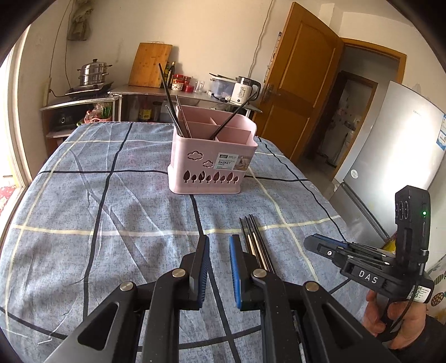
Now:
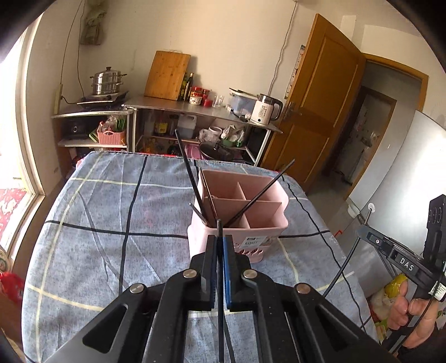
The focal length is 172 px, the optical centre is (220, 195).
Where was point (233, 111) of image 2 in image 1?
[213, 94]
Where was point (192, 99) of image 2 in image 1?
[174, 85]
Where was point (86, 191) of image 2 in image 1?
[77, 148]
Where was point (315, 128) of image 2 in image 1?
[294, 108]
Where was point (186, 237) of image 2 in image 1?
[166, 173]
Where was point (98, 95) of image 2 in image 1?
[85, 85]
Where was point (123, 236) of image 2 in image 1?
[107, 174]
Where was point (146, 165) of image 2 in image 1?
[131, 128]
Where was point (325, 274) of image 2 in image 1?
[308, 211]
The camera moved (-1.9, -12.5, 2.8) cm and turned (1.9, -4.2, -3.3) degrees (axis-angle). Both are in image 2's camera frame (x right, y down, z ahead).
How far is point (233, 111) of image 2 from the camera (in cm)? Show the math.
In image 1: (213, 94)
Lens distortion: too large to triangulate
Depth by eye ≈ 134.9 cm
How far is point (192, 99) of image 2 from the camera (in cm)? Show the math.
In image 1: (174, 85)
Lens distortion: too large to triangulate
Depth by eye ≈ 126.2 cm
